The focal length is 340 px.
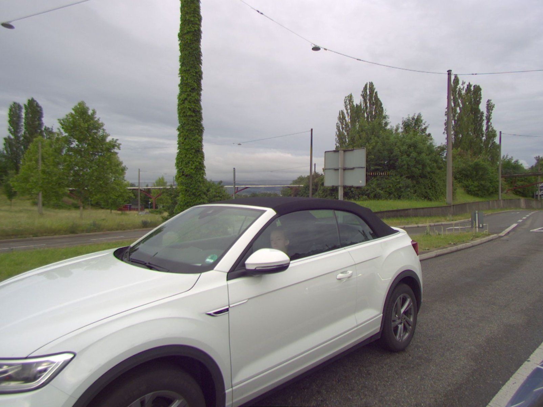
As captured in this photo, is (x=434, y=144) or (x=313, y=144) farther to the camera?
(x=313, y=144)

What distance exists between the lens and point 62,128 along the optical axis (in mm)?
29234

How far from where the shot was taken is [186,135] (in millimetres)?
14236

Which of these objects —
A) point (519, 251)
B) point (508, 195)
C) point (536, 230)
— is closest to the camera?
point (519, 251)

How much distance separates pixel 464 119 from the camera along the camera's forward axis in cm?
6618

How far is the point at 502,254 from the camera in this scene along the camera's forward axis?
9.51 metres

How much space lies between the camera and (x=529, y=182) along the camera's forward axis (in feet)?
233

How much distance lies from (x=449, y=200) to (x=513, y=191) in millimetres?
54435

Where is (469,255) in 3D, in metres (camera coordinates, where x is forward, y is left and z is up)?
(9.44, -5.59, -1.41)

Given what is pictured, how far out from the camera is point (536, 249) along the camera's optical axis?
10.4 metres

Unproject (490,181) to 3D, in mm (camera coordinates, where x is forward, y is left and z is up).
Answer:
(44143, -29118, 2743)

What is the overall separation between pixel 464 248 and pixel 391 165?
24.5 metres

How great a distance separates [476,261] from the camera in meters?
8.24

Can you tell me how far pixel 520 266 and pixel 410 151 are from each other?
87.3 ft

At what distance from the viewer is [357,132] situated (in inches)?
1555

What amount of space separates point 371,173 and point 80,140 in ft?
88.7

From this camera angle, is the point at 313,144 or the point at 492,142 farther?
the point at 492,142

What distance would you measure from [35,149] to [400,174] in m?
51.7

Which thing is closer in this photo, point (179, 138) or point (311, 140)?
point (179, 138)

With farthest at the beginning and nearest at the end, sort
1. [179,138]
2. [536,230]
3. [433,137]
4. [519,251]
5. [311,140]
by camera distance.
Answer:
[311,140] → [433,137] → [536,230] → [179,138] → [519,251]

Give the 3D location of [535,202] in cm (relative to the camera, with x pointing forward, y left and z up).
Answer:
(6895, -5478, 12)

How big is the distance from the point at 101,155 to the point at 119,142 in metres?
2.15

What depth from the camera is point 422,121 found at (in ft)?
124
